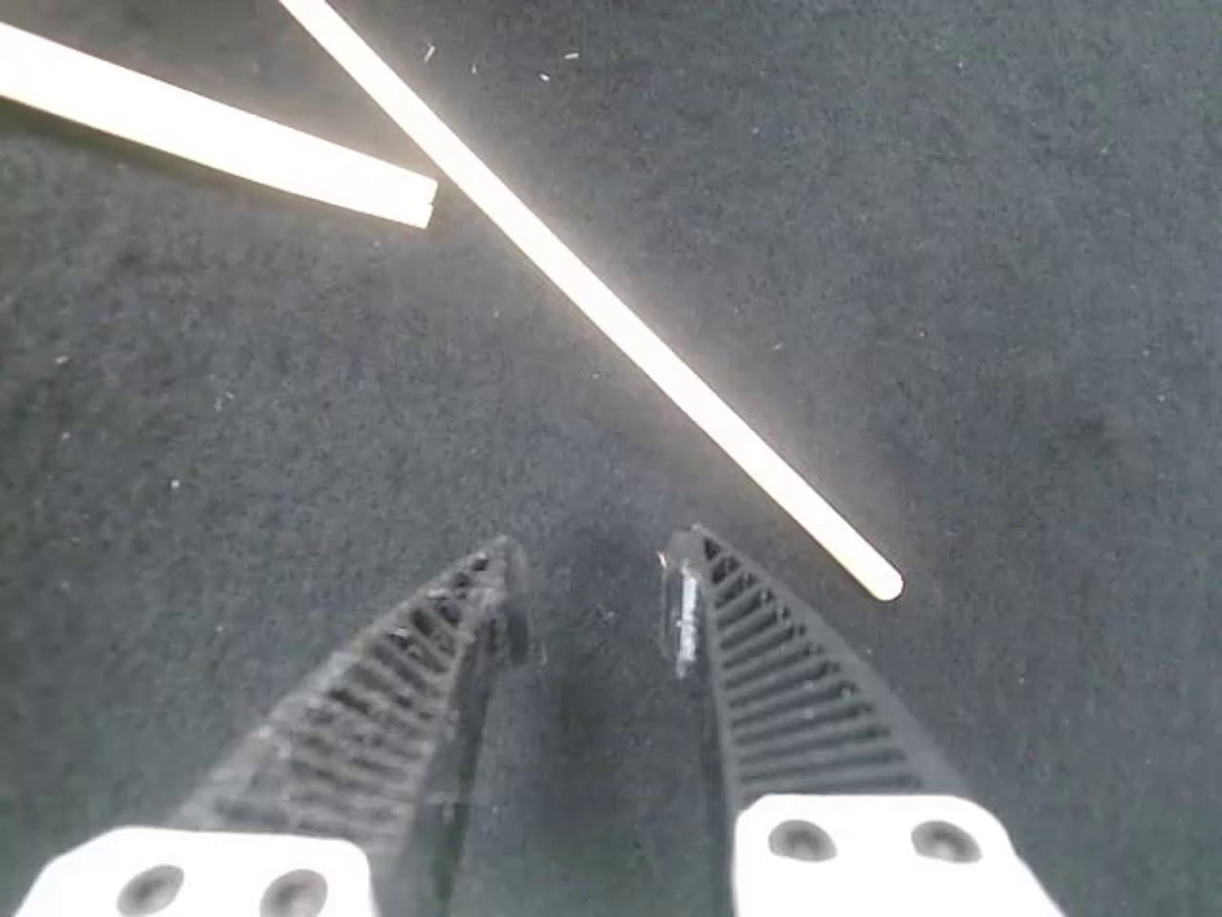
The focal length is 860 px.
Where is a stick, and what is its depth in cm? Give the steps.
Pixel: (52, 77)
Opposite edges: (199, 163), (221, 104)
Size in the image = √((221 − 199)² + (163 − 104)²) = 63 px
True size ≈ 1.2 cm
Distance = focal length × true size / size in the image = 860 × 1.2 / 63 = 16.4 cm
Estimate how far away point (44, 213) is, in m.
0.147
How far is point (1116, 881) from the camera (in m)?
0.155
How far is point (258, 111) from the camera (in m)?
0.157
